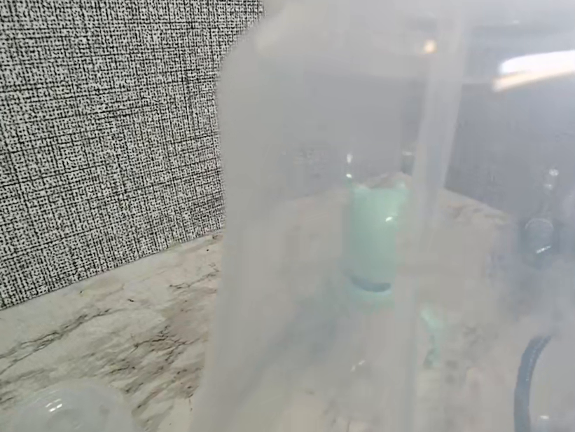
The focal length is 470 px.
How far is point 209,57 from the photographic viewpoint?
0.641m

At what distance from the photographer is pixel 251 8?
65.2 centimetres

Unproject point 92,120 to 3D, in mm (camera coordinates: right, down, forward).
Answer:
(-198, -94, 582)

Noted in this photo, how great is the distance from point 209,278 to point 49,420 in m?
0.325

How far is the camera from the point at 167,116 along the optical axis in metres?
0.631

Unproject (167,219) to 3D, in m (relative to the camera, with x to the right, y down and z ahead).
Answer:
(-0.140, 0.006, 0.656)

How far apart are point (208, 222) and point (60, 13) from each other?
270 mm

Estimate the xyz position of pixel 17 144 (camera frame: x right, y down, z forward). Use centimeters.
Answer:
(-25.1, -6.3, 54.9)

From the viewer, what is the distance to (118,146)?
604 mm

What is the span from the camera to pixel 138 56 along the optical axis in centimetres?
59.0

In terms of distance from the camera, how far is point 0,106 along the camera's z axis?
0.534 m

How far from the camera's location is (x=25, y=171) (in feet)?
1.830

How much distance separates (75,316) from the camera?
521 millimetres

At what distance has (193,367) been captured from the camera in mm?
448

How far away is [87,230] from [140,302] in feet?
0.387

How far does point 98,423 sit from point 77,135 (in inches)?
15.43
